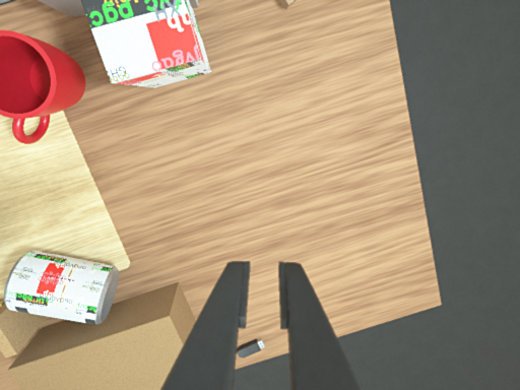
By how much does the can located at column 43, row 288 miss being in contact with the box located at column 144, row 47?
231 mm

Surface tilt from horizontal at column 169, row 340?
0°

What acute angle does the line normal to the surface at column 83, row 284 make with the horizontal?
46°

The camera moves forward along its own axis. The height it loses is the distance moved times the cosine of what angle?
17°

